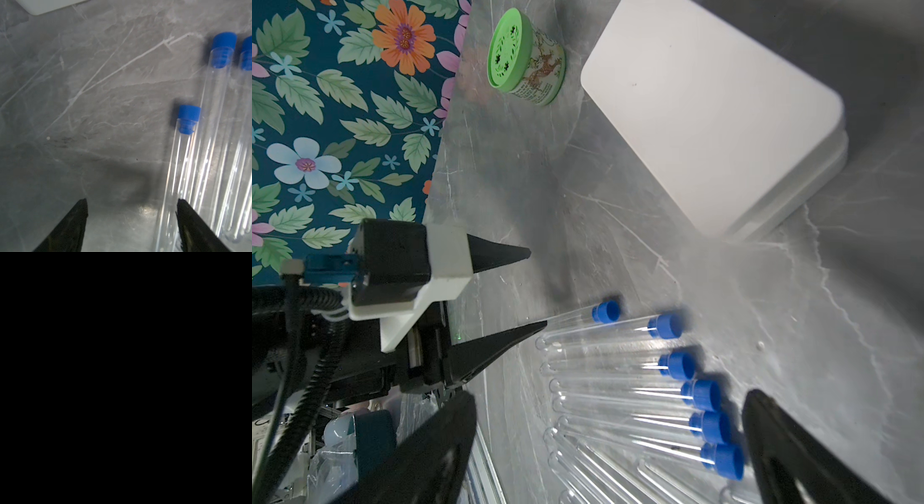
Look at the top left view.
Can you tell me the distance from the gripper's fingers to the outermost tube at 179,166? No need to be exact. 5 centimetres
